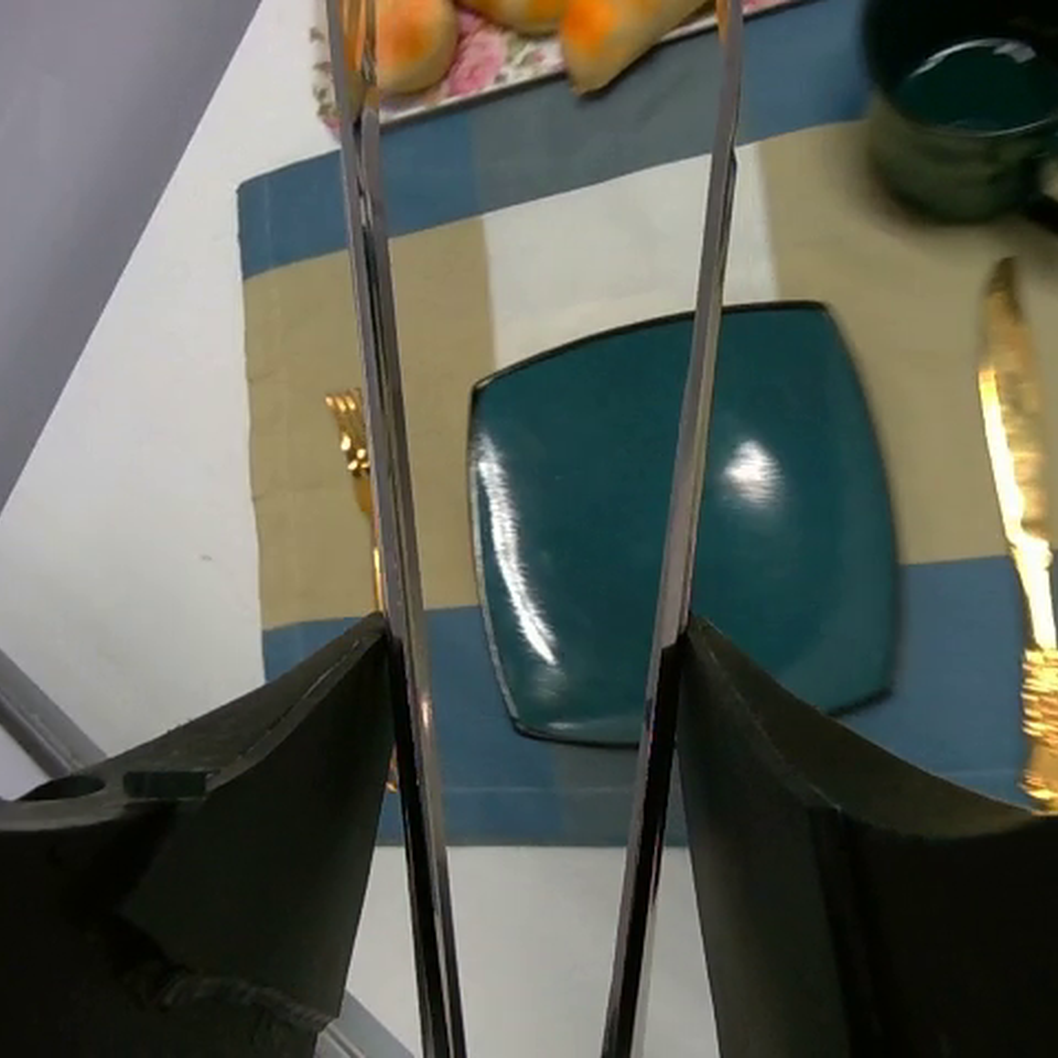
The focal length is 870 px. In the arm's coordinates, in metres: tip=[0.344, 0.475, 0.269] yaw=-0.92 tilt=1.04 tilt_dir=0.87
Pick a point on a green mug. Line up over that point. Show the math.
Green mug: pixel (979, 113)
Spot straight below the gripper: (755, 640)
Error right in the image: about 0.098 m
Error up in the image: about 0.217 m
Image right, in the arm's axes = (cos(yaw), sin(yaw)) = (cos(-0.92), sin(-0.92)) = (0.606, -0.796)
Image up, in the arm's axes = (-sin(yaw), cos(yaw)) = (0.796, 0.606)
Move = error right * image right + error up * image up = 0.098 * (0.606, -0.796) + 0.217 * (0.796, 0.606) = (0.232, 0.053) m
Target = tip + move = (0.344, 0.475) + (0.232, 0.053) = (0.576, 0.528) m
Length of the move = sqrt(0.232^2 + 0.053^2) = 0.238 m
Lined up to begin with (within 0.02 m)? 0.238 >= 0.02, so no
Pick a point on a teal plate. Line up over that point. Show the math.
Teal plate: pixel (794, 508)
Spot straight below the gripper: (755, 640)
Error right in the image: about 0.020 m
Error up in the image: about 0.055 m
Image right, in the arm's axes = (cos(yaw), sin(yaw)) = (cos(-0.92), sin(-0.92)) = (0.606, -0.796)
Image up, in the arm's axes = (-sin(yaw), cos(yaw)) = (0.796, 0.606)
Move = error right * image right + error up * image up = 0.020 * (0.606, -0.796) + 0.055 * (0.796, 0.606) = (0.056, 0.017) m
Target = tip + move = (0.344, 0.475) + (0.056, 0.017) = (0.400, 0.492) m
Length of the move = sqrt(0.056^2 + 0.017^2) = 0.059 m
Lined up to begin with (within 0.02 m)? 0.059 >= 0.02, so no
